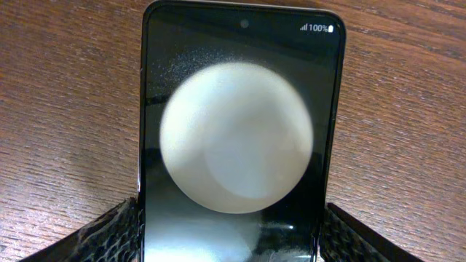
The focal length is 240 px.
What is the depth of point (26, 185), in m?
0.102
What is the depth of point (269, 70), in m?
0.083
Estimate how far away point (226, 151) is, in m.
0.083
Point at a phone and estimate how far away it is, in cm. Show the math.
Location: (242, 62)
Edge pixels: (140, 130), (332, 135)
Span in the image = √((332 − 140)² + (135 − 130)²) = 192 px
Physical span ≈ 7.1 cm
Distance = focal length × physical span ÷ span in the image = 240 × 7.1 ÷ 192 = 8.9 cm
